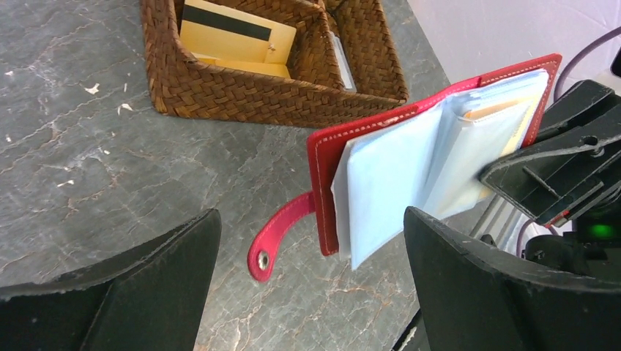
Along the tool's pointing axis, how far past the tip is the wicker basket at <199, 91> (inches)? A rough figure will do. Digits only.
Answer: 5
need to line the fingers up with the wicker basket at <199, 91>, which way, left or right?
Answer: left
